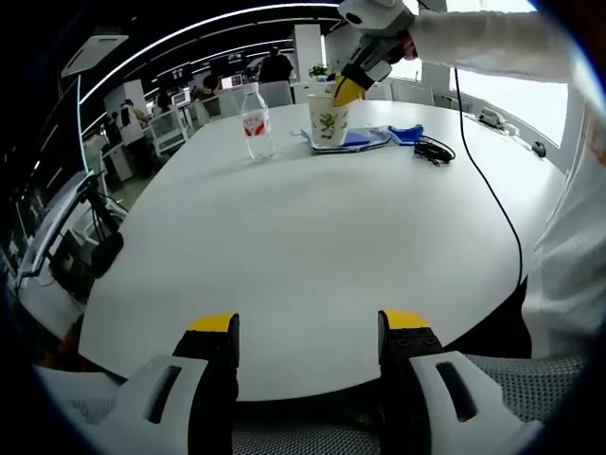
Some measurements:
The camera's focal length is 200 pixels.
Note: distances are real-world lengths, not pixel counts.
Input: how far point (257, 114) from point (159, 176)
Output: 0.367 m
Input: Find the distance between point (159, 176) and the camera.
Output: 0.459 m
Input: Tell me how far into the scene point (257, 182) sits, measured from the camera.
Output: 0.351 m
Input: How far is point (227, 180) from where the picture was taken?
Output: 0.372 m
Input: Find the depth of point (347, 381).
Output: 0.124 m
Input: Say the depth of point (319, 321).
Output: 0.167 m
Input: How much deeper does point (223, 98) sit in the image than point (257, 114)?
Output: 0.584 m
